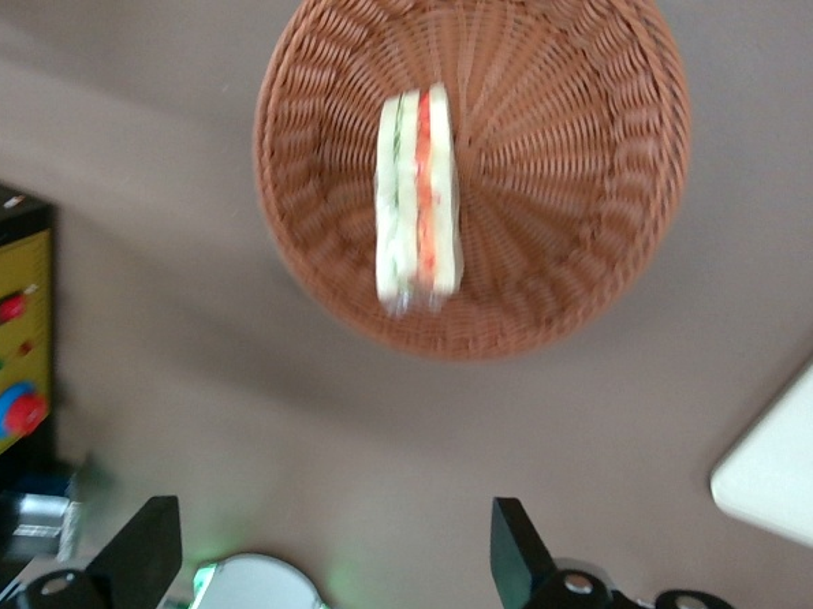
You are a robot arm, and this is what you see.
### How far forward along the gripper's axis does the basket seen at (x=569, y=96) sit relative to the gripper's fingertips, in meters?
0.240 m

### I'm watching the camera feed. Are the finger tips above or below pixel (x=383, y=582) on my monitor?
above

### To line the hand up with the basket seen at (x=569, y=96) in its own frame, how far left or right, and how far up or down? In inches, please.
5.8 in right and 7.2 in up

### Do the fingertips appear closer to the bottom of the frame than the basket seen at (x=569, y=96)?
yes

